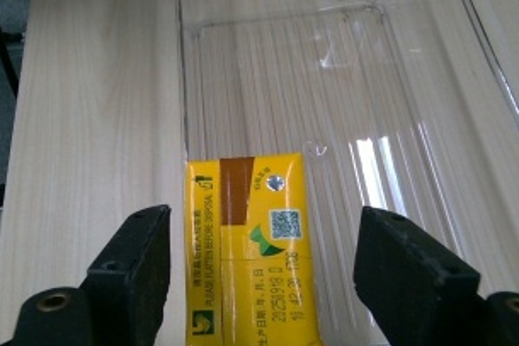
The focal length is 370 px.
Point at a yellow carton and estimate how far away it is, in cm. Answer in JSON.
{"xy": [249, 266], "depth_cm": 11.2}
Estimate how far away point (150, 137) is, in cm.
26.6
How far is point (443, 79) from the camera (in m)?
0.268
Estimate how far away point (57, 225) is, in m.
0.245
